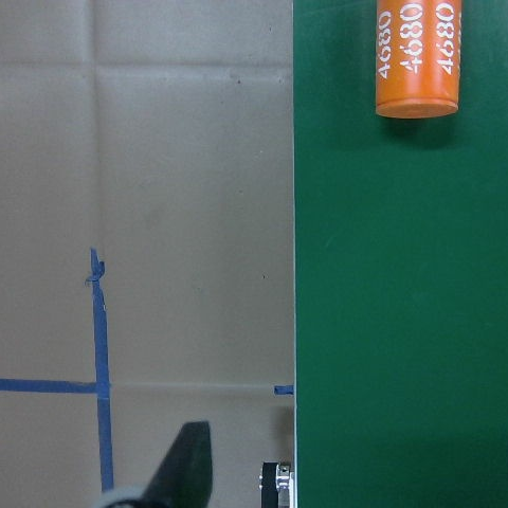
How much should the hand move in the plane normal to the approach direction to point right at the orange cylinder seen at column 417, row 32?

Right 3.7 cm, then up 16.1 cm

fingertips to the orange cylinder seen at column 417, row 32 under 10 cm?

No

